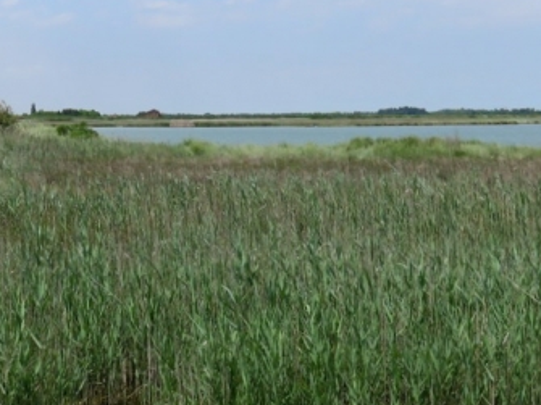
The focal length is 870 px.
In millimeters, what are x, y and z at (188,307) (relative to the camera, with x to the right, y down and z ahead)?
(-532, 667, 5667)

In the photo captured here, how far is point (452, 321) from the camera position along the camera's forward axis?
5056mm

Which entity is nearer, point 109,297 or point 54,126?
point 109,297

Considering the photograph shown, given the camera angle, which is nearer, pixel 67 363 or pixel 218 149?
pixel 67 363

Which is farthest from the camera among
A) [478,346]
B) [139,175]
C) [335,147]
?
[335,147]

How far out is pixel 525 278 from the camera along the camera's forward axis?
5781 millimetres

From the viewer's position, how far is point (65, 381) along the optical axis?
501 centimetres

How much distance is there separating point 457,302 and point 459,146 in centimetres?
1926

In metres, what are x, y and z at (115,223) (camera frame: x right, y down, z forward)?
(-1.55, 0.20, 8.71)

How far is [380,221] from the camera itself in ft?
28.5

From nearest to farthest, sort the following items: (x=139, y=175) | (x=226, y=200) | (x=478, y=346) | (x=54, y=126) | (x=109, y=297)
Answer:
(x=478, y=346) < (x=109, y=297) < (x=226, y=200) < (x=139, y=175) < (x=54, y=126)

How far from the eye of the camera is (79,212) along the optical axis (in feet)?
29.6

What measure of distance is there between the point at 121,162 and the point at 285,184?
20.3 ft

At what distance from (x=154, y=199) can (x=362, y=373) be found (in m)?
5.79

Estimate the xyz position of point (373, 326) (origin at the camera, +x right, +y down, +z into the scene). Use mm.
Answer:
(567, 679, 4939)

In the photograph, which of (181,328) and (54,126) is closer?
(181,328)

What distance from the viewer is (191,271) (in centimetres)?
598

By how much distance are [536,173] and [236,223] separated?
6.33 metres

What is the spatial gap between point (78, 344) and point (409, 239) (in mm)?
3299

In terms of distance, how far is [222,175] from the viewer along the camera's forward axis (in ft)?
40.6

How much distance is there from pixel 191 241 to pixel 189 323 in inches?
74.1

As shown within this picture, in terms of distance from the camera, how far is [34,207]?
907 centimetres

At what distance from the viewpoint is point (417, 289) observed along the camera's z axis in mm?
5462
